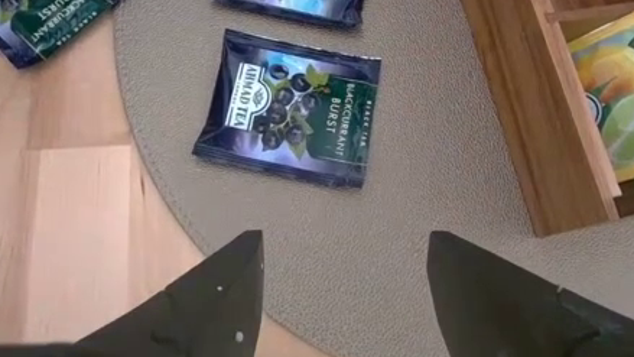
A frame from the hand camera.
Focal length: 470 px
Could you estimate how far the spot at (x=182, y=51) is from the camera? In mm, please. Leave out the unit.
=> 221
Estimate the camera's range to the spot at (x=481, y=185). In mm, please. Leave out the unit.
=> 218
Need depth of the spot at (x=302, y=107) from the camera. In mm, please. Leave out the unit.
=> 215
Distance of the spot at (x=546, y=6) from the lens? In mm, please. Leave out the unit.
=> 187
